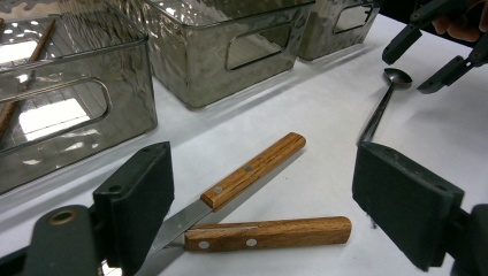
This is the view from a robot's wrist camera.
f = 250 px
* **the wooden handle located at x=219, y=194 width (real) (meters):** 0.014
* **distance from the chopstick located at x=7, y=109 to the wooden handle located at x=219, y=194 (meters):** 0.181
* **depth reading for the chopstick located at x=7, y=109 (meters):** 0.191
